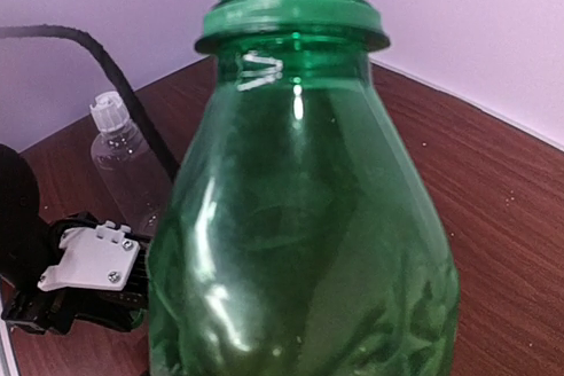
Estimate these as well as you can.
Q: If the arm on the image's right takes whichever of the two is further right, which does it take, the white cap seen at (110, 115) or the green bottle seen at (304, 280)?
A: the green bottle
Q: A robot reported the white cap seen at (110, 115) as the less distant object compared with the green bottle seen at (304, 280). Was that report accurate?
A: no
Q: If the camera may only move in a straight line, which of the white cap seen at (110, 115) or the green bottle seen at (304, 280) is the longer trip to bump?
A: the white cap
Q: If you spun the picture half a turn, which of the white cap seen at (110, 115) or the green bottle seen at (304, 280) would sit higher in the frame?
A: the green bottle
